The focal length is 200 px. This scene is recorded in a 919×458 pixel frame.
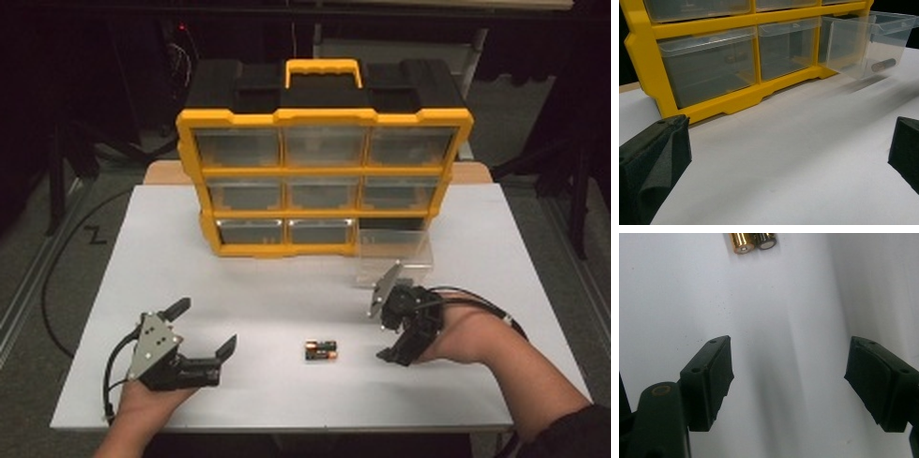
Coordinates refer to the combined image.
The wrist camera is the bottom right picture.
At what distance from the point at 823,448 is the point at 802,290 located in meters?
0.12

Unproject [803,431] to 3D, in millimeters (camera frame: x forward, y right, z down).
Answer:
(154, 26, 65)

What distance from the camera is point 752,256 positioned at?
14.5 centimetres

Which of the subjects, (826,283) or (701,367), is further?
(826,283)

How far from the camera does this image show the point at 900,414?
7.1cm

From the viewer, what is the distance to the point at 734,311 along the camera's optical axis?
5.78 inches

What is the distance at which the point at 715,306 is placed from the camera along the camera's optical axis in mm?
146

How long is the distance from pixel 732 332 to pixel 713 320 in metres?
0.02

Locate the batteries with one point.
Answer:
(753, 240)

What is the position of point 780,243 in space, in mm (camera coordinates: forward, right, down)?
(145, 8, -73)

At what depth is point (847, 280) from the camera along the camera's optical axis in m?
0.15

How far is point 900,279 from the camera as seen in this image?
0.15m

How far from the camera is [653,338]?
0.15 meters

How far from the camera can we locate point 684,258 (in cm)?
14.4

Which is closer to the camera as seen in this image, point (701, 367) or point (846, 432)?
point (701, 367)

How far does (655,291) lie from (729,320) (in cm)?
5.6

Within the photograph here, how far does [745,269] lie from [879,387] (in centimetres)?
11.4

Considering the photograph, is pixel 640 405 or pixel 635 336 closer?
pixel 640 405
